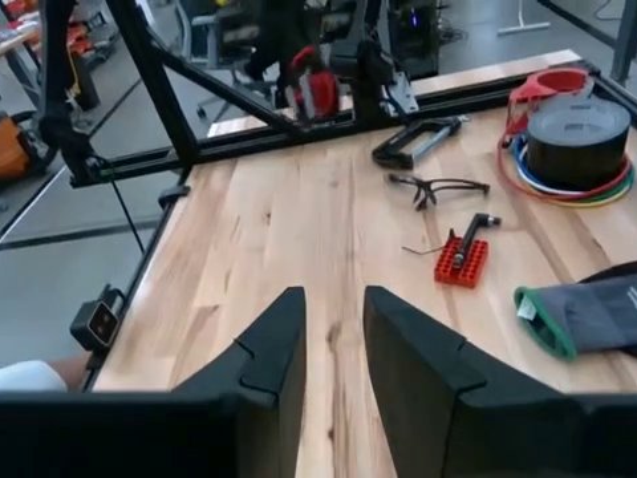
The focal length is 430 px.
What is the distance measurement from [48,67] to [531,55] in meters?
2.84

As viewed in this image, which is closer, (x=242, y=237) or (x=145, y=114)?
(x=242, y=237)

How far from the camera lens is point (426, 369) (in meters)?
0.07

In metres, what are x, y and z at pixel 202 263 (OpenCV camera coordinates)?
(-0.168, 0.035, 0.610)

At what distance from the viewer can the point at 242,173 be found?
0.78 meters

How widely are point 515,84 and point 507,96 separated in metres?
0.06

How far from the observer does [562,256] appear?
1.604 ft

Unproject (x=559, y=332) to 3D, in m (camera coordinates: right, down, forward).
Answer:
(0.210, 0.082, 0.390)

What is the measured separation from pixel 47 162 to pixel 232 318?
10.442 feet

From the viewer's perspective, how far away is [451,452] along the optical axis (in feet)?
0.21

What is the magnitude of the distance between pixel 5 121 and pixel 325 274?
3244mm

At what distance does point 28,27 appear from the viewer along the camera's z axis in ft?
9.99

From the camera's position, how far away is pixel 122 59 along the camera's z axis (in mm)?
4741

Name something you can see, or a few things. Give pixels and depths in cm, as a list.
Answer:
- connector [462, 255]: 48.9 cm

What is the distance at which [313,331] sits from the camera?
0.48m

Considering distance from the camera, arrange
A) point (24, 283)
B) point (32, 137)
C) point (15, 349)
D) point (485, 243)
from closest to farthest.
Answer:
point (485, 243) < point (15, 349) < point (24, 283) < point (32, 137)

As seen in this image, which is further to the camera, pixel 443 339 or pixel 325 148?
pixel 325 148

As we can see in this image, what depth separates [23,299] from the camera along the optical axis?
75.84 inches
